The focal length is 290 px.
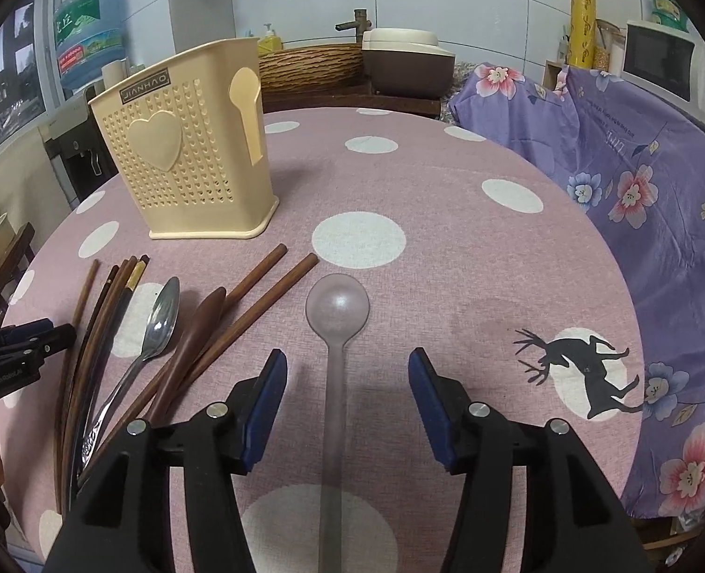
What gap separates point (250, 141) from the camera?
0.597 feet

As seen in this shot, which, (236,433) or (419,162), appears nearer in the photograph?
(236,433)

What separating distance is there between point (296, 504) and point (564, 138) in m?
0.90

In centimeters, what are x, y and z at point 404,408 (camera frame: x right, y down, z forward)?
(2.6, 5.9, 13.0)

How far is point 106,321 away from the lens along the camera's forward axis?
16.3cm

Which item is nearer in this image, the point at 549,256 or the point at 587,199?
the point at 549,256

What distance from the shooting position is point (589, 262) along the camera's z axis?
0.19 meters

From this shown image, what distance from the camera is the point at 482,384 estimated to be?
0.443ft

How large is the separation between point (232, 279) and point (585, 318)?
0.26 m

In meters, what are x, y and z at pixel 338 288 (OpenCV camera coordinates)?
(-0.009, 0.001, 0.182)

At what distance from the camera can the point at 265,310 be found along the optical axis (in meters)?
0.17

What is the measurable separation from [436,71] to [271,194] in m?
0.57

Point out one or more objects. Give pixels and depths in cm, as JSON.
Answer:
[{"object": "cream utensil holder", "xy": [193, 157], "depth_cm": 16.9}, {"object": "translucent plastic spoon", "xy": [336, 354], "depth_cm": 15.2}]

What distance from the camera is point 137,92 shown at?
0.12m

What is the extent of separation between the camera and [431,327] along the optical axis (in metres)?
0.16

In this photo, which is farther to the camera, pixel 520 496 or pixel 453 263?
pixel 453 263

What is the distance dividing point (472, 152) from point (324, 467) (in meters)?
0.39

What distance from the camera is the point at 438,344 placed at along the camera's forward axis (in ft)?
0.51
